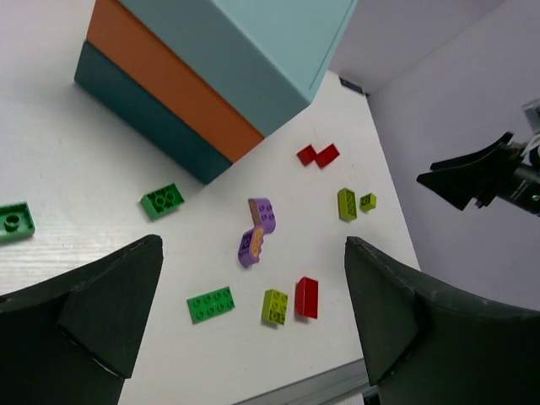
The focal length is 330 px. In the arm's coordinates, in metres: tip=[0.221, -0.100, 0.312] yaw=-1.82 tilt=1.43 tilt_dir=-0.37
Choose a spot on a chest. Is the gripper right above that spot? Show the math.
Chest: at (194, 76)
Going straight down, the gripper lands at: (90, 325)
Offset right in the picture ≈ 0.012 m
Offset up in the picture ≈ 0.245 m
Picture right, in the arm's axes = (cos(yaw), sin(yaw)) = (cos(-1.82), sin(-1.82)) = (-0.247, -0.969)
Picture up, in the arm's axes = (-sin(yaw), cos(yaw)) = (0.969, -0.247)
Move = offset right × picture right + offset up × picture up = 0.012 × (-0.247, -0.969) + 0.245 × (0.969, -0.247) = (0.234, -0.072) m
Target = tip + move = (0.221, -0.100) + (0.234, -0.072) = (0.455, -0.172) m
Length of the move = √(0.234² + (-0.072)²) = 0.245 m
Lined up (within 0.02 m)? 0.245 ≥ 0.02, so no
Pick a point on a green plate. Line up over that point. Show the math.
Green plate: at (211, 304)
Going straight down, the gripper lands at: (90, 325)
Offset right in the picture ≈ 0.141 m
Offset up in the picture ≈ 0.041 m
Picture right, in the arm's axes = (cos(yaw), sin(yaw)) = (cos(-1.82), sin(-1.82)) = (-0.247, -0.969)
Picture up, in the arm's axes = (-sin(yaw), cos(yaw)) = (0.969, -0.247)
Move = offset right × picture right + offset up × picture up = 0.141 × (-0.247, -0.969) + 0.041 × (0.969, -0.247) = (0.005, -0.147) m
Target = tip + move = (0.221, -0.100) + (0.005, -0.147) = (0.226, -0.247) m
Length of the move = √(0.005² + (-0.147)²) = 0.147 m
Lined up already (within 0.02 m)? 0.147 ≥ 0.02, so no
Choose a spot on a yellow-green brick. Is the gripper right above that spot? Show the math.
Yellow-green brick: at (275, 306)
Going straight down, the gripper lands at: (90, 325)
Offset right in the picture ≈ 0.242 m
Offset up in the picture ≈ 0.048 m
Picture right, in the arm's axes = (cos(yaw), sin(yaw)) = (cos(-1.82), sin(-1.82)) = (-0.247, -0.969)
Picture up, in the arm's axes = (-sin(yaw), cos(yaw)) = (0.969, -0.247)
Move = offset right × picture right + offset up × picture up = 0.242 × (-0.247, -0.969) + 0.048 × (0.969, -0.247) = (-0.013, -0.246) m
Target = tip + move = (0.221, -0.100) + (-0.013, -0.246) = (0.208, -0.346) m
Length of the move = √((-0.013)² + (-0.246)²) = 0.246 m
Lined up (within 0.02 m)? 0.246 ≥ 0.02, so no
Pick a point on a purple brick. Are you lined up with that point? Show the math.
Purple brick: at (263, 213)
Going straight down, the gripper lands at: (90, 325)
Offset right in the picture ≈ 0.214 m
Offset up in the picture ≈ 0.194 m
Picture right, in the arm's axes = (cos(yaw), sin(yaw)) = (cos(-1.82), sin(-1.82)) = (-0.247, -0.969)
Picture up, in the arm's axes = (-sin(yaw), cos(yaw)) = (0.969, -0.247)
Move = offset right × picture right + offset up × picture up = 0.214 × (-0.247, -0.969) + 0.194 × (0.969, -0.247) = (0.135, -0.255) m
Target = tip + move = (0.221, -0.100) + (0.135, -0.255) = (0.356, -0.355) m
Length of the move = √(0.135² + (-0.255)²) = 0.289 m
Lined up (within 0.02 m)? 0.289 ≥ 0.02, so no
